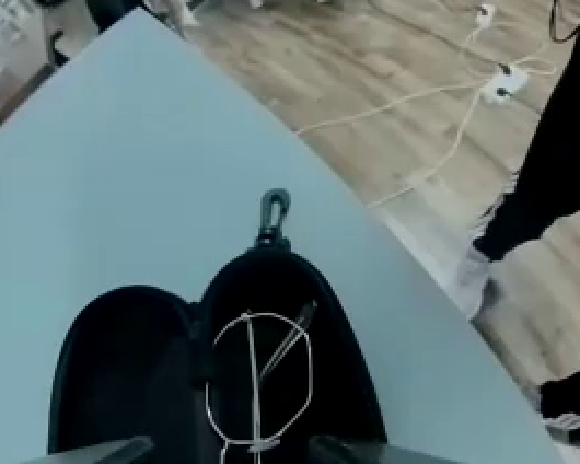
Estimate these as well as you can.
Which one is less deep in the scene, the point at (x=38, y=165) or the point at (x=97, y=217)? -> Looking at the point at (x=38, y=165) and the point at (x=97, y=217), the camera sits closer to the point at (x=97, y=217).
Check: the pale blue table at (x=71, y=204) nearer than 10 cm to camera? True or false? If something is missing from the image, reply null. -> False.
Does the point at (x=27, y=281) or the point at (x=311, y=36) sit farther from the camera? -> Of the point at (x=27, y=281) and the point at (x=311, y=36), the one sitting further away is the point at (x=311, y=36).
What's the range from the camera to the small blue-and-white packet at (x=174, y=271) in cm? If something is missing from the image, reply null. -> null
